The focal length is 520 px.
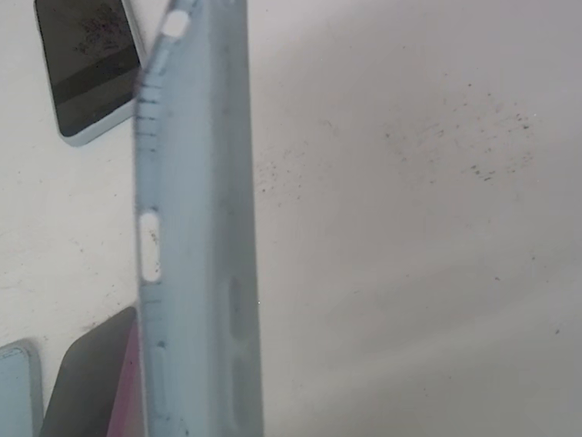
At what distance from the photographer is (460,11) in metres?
0.303

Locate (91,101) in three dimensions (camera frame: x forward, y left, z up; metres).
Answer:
(0.348, 0.138, 0.074)

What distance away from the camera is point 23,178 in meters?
0.358

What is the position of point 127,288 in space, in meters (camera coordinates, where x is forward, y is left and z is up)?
(0.303, 0.100, -0.040)

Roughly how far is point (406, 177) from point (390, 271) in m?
0.048

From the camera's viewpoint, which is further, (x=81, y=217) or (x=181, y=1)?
(x=81, y=217)

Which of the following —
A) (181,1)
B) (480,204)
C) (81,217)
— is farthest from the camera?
(81,217)

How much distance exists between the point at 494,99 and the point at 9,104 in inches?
13.41

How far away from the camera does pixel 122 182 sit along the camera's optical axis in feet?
1.083

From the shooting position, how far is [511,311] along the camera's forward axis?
0.243 meters

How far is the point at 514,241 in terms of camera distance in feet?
0.832

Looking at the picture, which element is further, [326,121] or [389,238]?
[326,121]

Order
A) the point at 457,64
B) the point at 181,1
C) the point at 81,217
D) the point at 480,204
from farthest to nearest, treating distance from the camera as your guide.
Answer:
the point at 81,217 → the point at 457,64 → the point at 480,204 → the point at 181,1

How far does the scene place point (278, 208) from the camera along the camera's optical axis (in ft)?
0.960

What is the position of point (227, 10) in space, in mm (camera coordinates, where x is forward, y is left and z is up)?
(97, 12, 35)

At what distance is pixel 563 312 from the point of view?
238 millimetres

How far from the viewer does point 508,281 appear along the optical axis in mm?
248

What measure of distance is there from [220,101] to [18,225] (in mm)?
310

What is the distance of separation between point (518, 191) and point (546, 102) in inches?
1.79

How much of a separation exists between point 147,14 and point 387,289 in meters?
0.255

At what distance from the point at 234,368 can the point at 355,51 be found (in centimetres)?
25.6

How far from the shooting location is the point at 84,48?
36.8 centimetres
